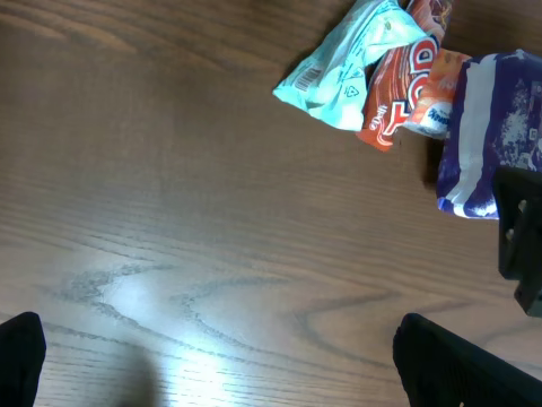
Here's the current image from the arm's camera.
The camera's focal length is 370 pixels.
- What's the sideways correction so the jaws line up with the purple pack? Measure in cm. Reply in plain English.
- It comes to 22.7 cm to the right.
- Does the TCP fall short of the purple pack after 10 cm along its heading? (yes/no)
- yes
